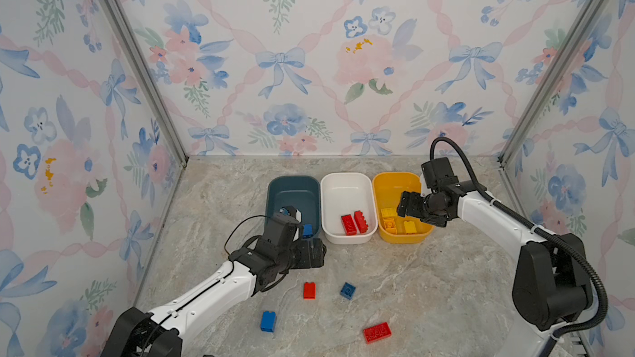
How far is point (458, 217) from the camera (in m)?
0.693
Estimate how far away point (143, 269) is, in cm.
100.8
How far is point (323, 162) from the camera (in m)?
1.222
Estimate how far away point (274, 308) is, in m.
0.885
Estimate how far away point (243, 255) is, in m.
0.627
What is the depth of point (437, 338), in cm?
84.1
